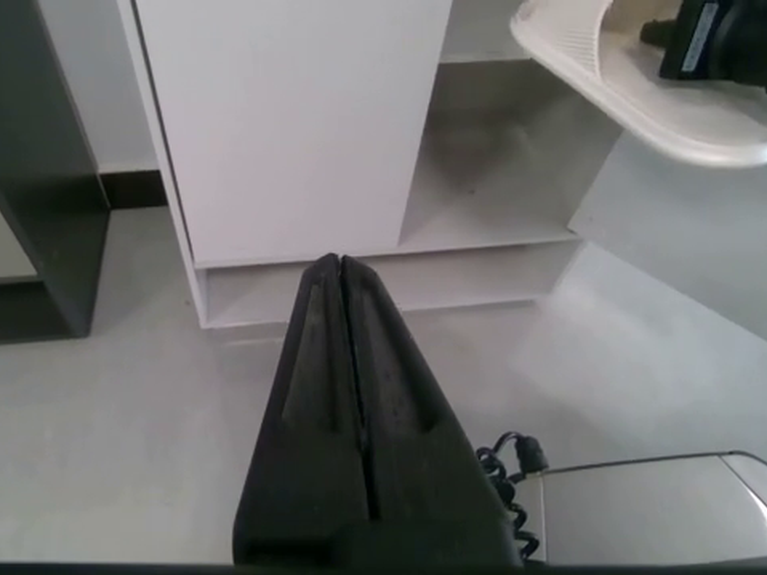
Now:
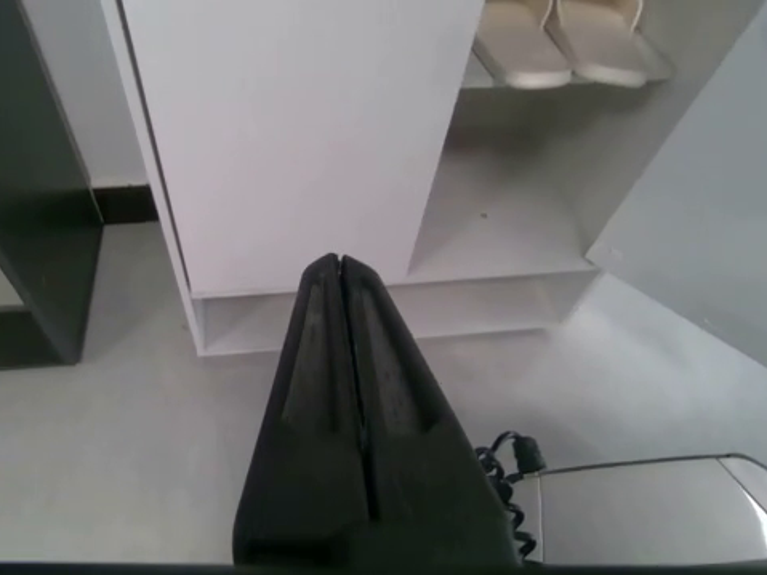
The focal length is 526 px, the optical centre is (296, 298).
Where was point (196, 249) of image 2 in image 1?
[198, 219]
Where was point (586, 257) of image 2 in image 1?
[568, 227]
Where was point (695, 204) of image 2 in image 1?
[665, 168]
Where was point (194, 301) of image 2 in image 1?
[198, 273]
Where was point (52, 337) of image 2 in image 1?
[63, 311]
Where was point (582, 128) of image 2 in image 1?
[562, 105]
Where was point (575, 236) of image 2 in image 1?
[557, 207]
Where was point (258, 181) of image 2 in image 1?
[255, 152]
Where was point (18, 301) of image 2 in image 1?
[32, 272]
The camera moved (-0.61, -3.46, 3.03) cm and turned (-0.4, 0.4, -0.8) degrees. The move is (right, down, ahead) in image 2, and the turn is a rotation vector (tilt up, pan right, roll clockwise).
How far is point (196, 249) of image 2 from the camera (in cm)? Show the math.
In image 1: (198, 219)
Lens distortion: small
With the camera's turn undone = (198, 219) rotated by (0.4, -0.4, 0.8) degrees = (195, 214)
Disparity in y = 214 - 249 = -35 px
Pixels from centre = 214 - 298 = -84 px
Depth = (focal length * move down - pixels from centre * move ahead) / disparity = (526 * (-3.46) - (-84) * 3.03) / (-35) = (-1819.96 - (-254.52)) / (-35) = -1565.44 / (-35) = 44.7 cm
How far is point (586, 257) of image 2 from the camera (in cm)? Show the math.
In image 1: (568, 227)
Lens distortion: small
With the camera's turn undone = (568, 227) rotated by (0.4, -0.4, 0.8) degrees = (565, 227)
Disparity in y = 227 - 257 = -30 px
Pixels from centre = 227 - 298 = -71 px
Depth = (focal length * move down - pixels from centre * move ahead) / disparity = (526 * (-3.46) - (-71) * 3.03) / (-30) = (-1819.96 - (-215.13)) / (-30) = -1604.83 / (-30) = 53.5 cm
